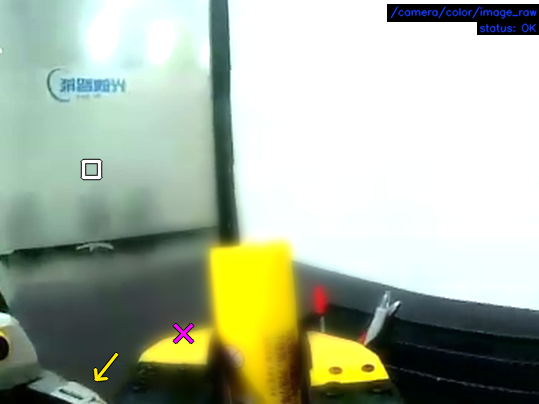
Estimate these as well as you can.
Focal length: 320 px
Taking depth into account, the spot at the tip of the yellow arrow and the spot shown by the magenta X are 6.7 inches apart.
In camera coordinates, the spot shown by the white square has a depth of 31.2 inches.
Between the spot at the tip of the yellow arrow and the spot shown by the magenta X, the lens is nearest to the spot at the tip of the yellow arrow.
